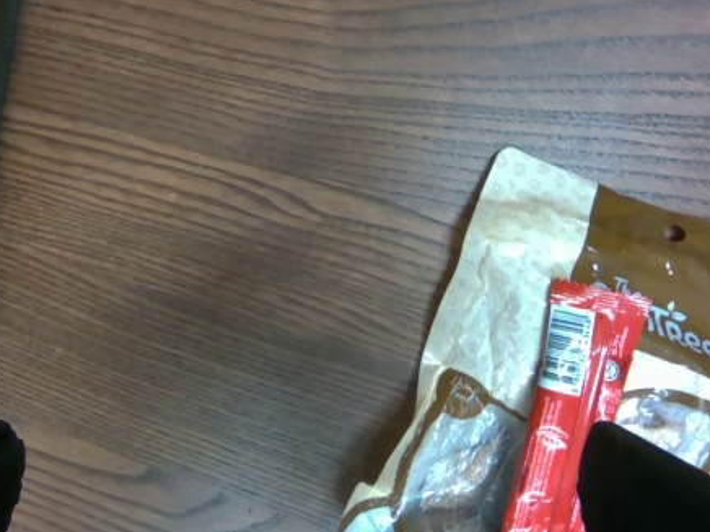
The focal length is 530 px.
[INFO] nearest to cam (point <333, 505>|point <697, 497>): point <697, 497>
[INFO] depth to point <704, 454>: 0.23 m
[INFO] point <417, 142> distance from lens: 0.24 m
